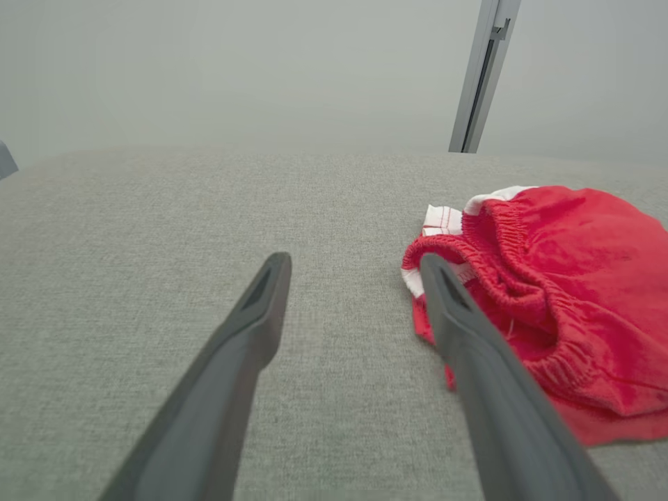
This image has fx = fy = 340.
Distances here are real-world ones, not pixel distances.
Prompt: How far is pixel (x=609, y=126) to pixel (x=23, y=399)?
Response: 93.7 centimetres

Prompt: How far is pixel (x=405, y=30) to pixel (x=569, y=178)?
Response: 41.4 centimetres

Prompt: How far is pixel (x=346, y=32) to pixel (x=306, y=28)?
Response: 7.0 centimetres

Prompt: Distance of pixel (x=346, y=32) from camera < 25 centimetres? Write 1 for yes and 0 for no.
Response: 0

